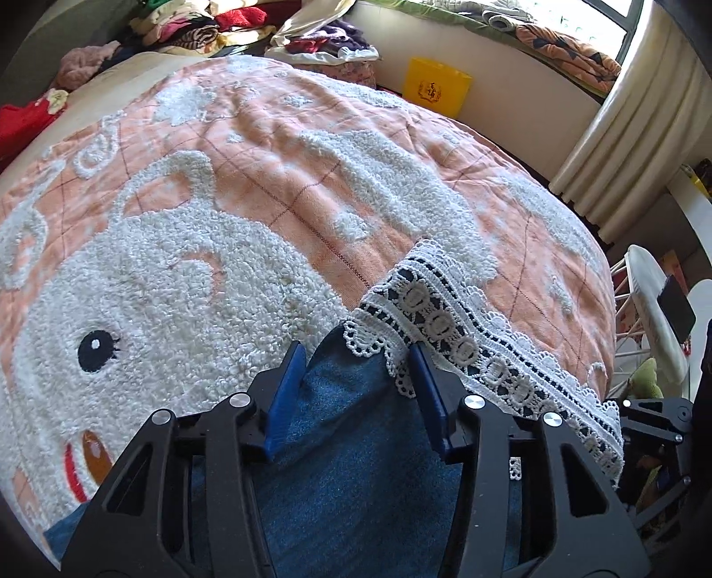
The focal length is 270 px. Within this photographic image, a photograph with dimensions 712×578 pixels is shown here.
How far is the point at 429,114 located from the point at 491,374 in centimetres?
31.1

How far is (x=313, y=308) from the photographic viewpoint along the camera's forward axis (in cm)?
12.8

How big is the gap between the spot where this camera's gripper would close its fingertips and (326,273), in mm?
43

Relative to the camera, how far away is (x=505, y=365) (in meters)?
0.108

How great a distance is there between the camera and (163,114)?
0.742 ft

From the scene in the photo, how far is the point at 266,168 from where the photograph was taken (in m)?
0.175

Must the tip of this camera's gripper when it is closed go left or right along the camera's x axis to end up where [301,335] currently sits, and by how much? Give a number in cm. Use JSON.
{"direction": "left", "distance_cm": 2.4}

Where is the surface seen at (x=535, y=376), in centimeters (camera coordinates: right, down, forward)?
(8.8, 4.5, 10.8)

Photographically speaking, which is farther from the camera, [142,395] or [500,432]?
[142,395]

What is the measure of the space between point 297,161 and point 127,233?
13.4 centimetres

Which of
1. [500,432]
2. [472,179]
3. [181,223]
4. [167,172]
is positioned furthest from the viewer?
[472,179]

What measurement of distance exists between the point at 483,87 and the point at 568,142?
0.486 meters

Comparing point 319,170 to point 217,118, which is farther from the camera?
point 217,118

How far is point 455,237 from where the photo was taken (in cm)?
17.1

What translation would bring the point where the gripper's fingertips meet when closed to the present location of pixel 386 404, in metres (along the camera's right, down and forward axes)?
(0.013, 0.012, -0.031)

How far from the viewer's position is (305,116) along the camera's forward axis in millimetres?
229

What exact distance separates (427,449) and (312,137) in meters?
0.216

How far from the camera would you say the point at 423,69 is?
1002 mm

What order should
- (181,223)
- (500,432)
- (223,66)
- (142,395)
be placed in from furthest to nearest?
(223,66) > (181,223) > (142,395) > (500,432)

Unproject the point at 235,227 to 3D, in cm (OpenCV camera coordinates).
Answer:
(-7.1, -3.3, 14.9)

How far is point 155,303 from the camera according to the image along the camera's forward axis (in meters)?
0.119

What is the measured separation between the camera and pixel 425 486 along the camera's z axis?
8.7cm

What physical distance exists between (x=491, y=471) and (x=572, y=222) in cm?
30.3

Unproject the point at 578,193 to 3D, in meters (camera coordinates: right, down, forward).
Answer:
(1.058, -0.429, 0.922)

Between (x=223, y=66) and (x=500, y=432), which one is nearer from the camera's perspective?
(x=500, y=432)

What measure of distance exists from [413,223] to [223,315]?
0.124 meters

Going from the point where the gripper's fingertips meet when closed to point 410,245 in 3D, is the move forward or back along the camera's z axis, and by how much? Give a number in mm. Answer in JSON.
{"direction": "forward", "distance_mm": 28}
